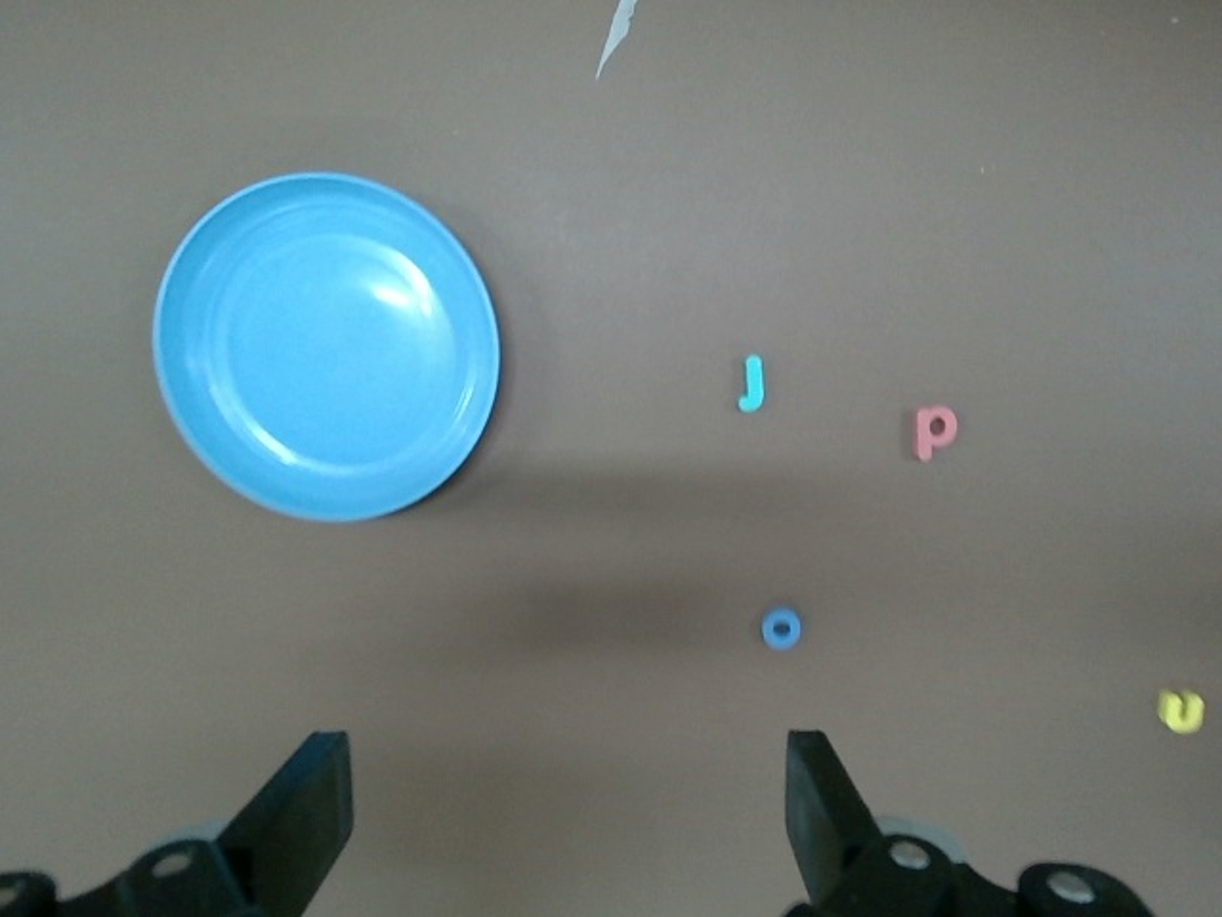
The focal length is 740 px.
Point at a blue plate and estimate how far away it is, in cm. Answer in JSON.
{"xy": [329, 342], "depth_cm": 44.1}
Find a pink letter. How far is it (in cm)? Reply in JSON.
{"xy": [936, 421], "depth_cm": 46.1}
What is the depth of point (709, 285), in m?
0.45
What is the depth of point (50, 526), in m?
0.46
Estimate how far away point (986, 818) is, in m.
0.50
